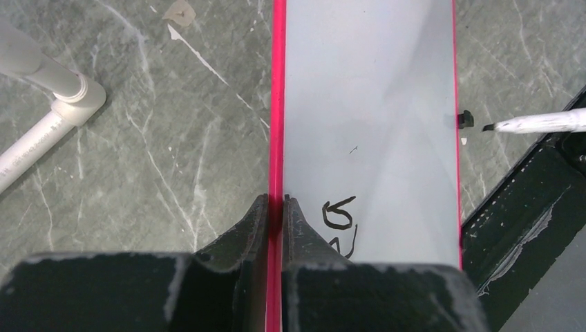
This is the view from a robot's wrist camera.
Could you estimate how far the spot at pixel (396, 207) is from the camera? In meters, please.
0.221 m.
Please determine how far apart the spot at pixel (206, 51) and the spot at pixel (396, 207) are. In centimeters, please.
27.9 cm.
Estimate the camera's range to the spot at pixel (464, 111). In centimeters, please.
38.8 cm.
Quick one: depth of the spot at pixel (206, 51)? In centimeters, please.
35.3 cm.
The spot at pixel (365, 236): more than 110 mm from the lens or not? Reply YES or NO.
YES.
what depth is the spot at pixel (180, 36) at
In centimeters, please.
35.1 cm.
